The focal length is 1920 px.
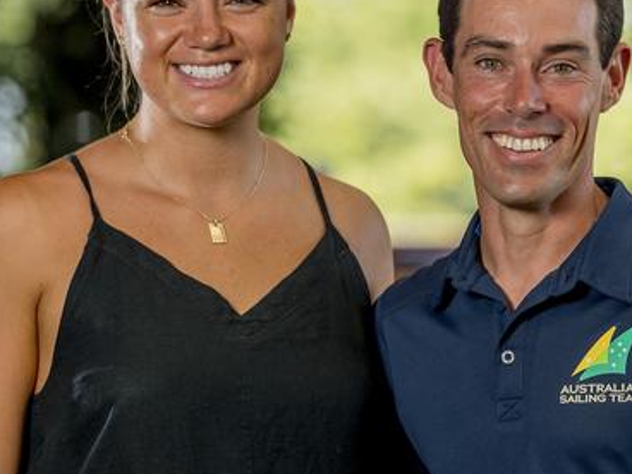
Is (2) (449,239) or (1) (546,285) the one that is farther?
(2) (449,239)

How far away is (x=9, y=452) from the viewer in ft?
7.20

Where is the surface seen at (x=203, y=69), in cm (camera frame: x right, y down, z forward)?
(-13, -19, 224)

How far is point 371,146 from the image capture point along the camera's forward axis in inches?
597

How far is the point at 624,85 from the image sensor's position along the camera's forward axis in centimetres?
220

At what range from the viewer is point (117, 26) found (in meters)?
2.33

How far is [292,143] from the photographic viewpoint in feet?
24.5

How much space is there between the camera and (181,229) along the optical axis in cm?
230

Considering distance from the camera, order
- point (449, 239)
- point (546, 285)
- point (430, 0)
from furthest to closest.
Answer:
point (430, 0)
point (449, 239)
point (546, 285)

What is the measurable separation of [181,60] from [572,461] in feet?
2.17

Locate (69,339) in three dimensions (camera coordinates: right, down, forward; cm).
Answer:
(-28, 12, 220)

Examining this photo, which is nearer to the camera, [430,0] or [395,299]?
[395,299]

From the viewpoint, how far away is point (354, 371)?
7.50ft

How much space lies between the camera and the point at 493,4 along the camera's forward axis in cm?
211

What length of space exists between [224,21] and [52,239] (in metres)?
0.32

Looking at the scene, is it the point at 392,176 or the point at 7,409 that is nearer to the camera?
the point at 7,409

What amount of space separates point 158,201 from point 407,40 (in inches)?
497

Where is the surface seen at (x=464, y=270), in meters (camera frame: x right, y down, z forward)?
(0.17, 0.04, 2.17)

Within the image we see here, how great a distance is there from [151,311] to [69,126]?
4.55 m

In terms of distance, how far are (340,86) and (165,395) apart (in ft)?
43.0

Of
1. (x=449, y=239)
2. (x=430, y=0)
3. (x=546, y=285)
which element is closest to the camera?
(x=546, y=285)

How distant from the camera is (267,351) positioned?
2.24 m

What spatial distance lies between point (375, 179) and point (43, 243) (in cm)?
1317
